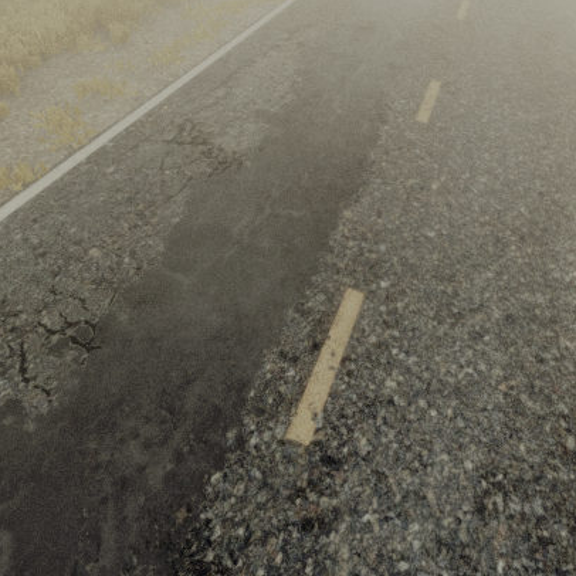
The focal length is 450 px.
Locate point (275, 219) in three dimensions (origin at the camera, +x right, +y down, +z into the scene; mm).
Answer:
(-113, -744, 4811)

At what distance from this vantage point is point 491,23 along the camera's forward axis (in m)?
9.35

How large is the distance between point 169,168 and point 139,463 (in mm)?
3385

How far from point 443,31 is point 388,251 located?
680 centimetres

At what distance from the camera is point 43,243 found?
4.53 m

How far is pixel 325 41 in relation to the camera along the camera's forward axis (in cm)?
808

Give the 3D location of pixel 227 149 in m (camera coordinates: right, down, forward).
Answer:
(-0.73, -1.74, 5.65)

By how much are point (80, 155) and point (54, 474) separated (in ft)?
12.4

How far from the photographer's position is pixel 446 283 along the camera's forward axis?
4.34m

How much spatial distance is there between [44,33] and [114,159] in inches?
139

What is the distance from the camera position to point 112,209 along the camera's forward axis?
191 inches

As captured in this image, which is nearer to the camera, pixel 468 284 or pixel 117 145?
pixel 468 284

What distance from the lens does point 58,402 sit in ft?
11.4

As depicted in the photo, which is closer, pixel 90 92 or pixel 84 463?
pixel 84 463

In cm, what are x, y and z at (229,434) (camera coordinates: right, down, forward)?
(-40, 102, 332)

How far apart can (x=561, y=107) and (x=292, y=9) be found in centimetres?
574

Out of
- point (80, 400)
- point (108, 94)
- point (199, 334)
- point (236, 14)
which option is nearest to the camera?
point (80, 400)

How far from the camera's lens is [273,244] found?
4.56m

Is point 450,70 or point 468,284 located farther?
point 450,70

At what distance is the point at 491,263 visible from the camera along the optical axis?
4553 mm

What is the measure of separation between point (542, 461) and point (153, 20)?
9566 millimetres

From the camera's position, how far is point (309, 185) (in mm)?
5219

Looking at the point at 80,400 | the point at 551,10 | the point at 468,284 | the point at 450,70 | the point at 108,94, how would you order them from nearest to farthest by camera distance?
1. the point at 80,400
2. the point at 468,284
3. the point at 108,94
4. the point at 450,70
5. the point at 551,10
